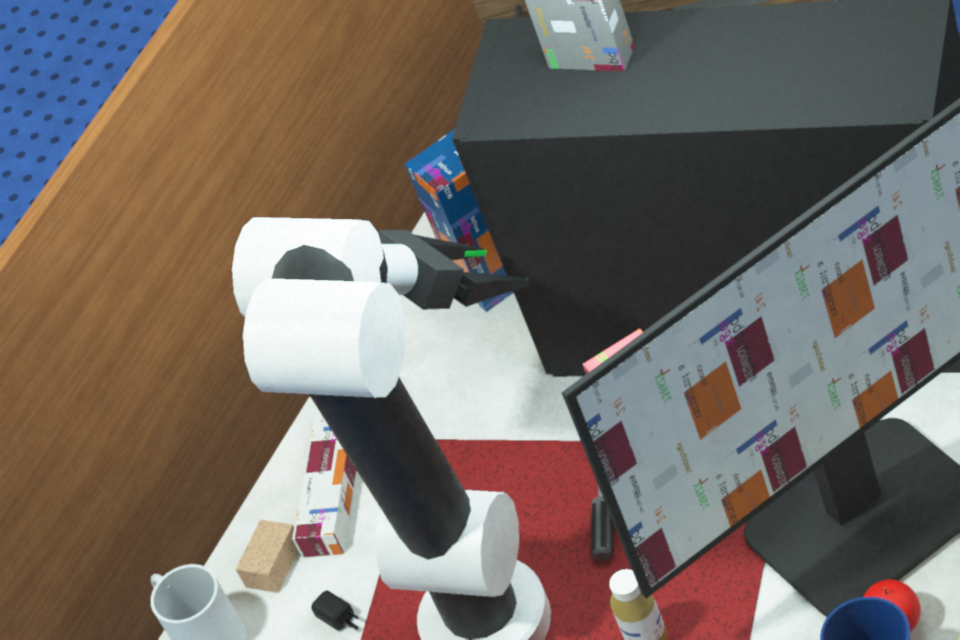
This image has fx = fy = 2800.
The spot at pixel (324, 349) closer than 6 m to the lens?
Yes
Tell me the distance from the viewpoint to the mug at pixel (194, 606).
Approx. 3.06 m
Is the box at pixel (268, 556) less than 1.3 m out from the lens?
No
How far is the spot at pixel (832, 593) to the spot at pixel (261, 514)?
Approx. 0.68 m
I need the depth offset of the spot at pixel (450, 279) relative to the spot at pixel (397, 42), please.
Approx. -0.63 m
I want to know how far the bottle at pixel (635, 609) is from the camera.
Approx. 2.83 m
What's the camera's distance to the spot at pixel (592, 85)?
Approx. 2.89 m
